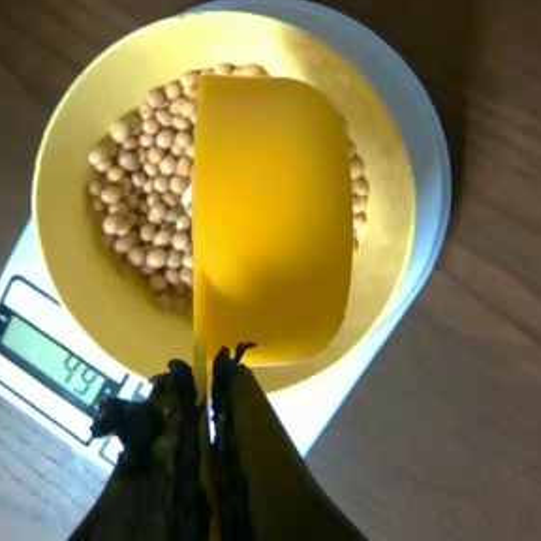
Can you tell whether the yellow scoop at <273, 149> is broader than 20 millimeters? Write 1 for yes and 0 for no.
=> 1
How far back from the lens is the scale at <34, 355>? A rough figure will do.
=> 28 centimeters
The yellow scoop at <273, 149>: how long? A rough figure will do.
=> 6 centimeters
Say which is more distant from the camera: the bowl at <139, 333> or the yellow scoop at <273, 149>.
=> The bowl
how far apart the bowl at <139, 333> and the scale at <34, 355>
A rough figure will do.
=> 9 centimeters
